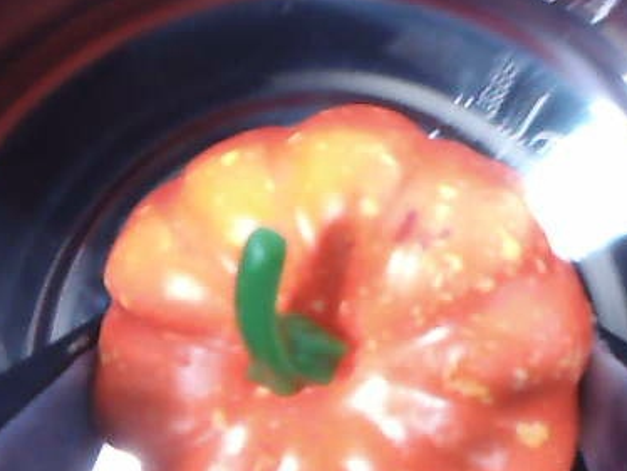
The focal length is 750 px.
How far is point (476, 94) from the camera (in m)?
0.178
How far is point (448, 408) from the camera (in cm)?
10.9
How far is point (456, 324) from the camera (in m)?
0.110
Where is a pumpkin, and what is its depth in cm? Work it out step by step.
Pixel: (362, 361)
Edge pixels: (99, 350), (589, 350)
Apparent size = 589 - 99 = 490 px
Physical size: about 7.6 cm
Depth = focal length * physical size / apparent size = 750 * 7.6 / 490 = 11.6 cm
